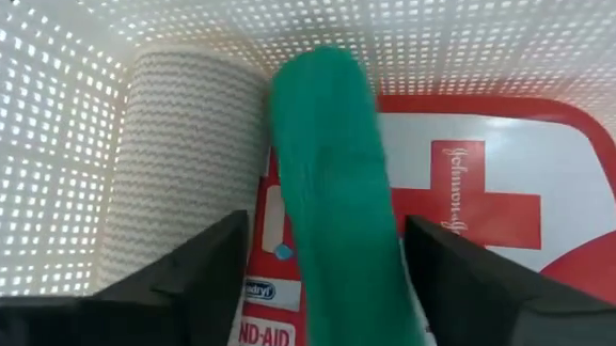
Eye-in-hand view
Given 200 millimetres, is the spot at column 324, row 68 nearer the camera than that?

yes

how far the spot at column 324, row 68 from the spot at column 404, row 327

around 77 millimetres

Which is the more faraway one, the green roll seen at column 336, row 189 or the red first-aid case seen at column 490, row 199?

the red first-aid case

In three-dimensional space, how far apart are the pale bandage roll seen at column 187, row 158 and the red first-aid case seen at column 490, row 199?

around 105 millimetres

depth from camera for the pale bandage roll seen at column 187, row 158

around 116 millimetres

What distance is the spot at column 25, row 156 from the camera at?

around 100 millimetres

Looking at this photo, what's the depth of the spot at column 77, row 240?

around 111 millimetres

Is the spot at column 132, row 22 more than 55 millimetres from where the picture was taken?

yes

